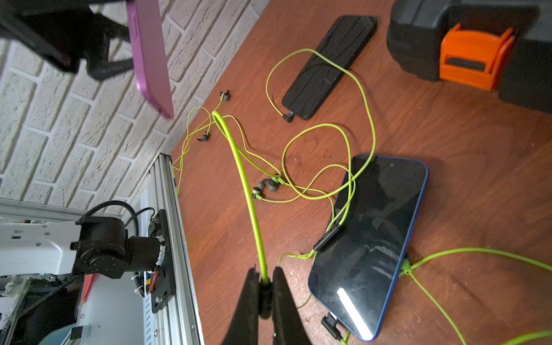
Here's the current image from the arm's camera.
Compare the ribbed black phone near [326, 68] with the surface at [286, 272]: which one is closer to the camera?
the surface at [286, 272]
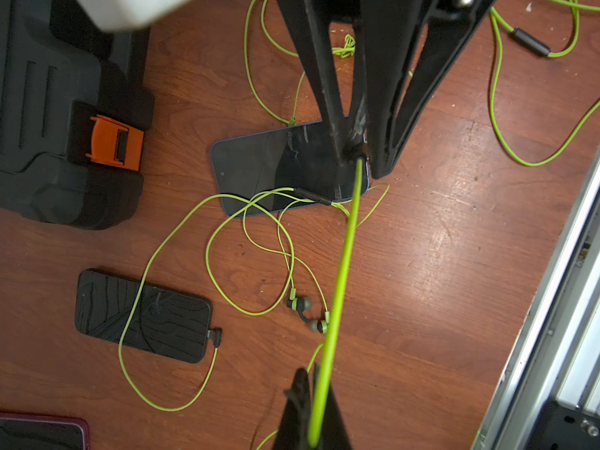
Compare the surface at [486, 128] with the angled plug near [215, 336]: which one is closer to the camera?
the surface at [486, 128]
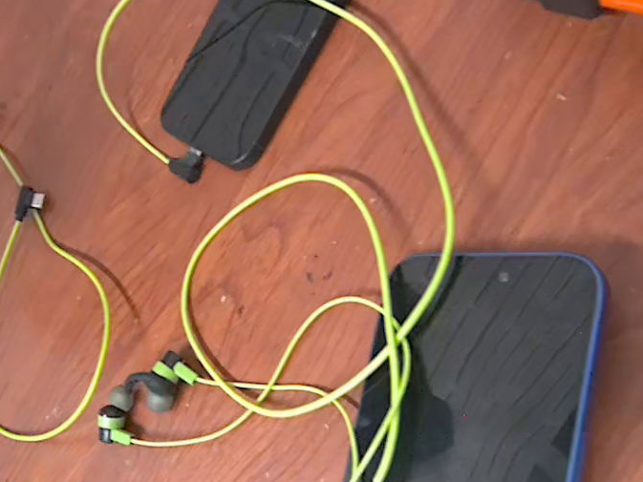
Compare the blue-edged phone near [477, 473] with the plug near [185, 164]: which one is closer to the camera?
the blue-edged phone
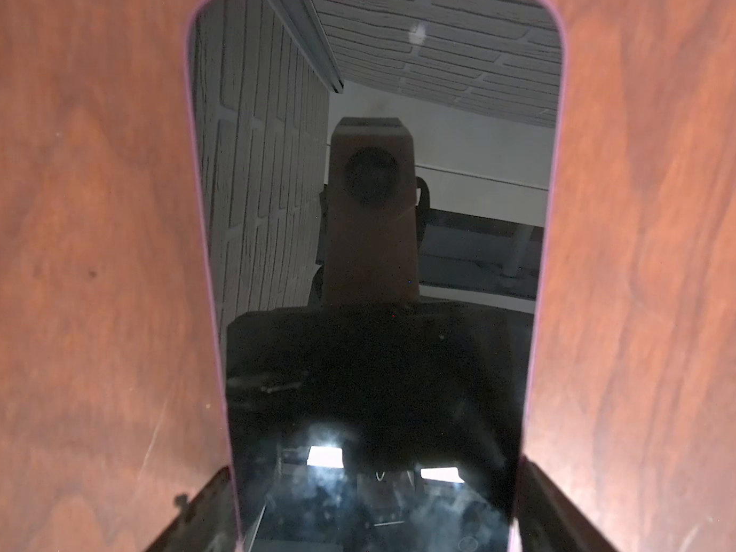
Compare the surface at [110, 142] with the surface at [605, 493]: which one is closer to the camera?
the surface at [110, 142]
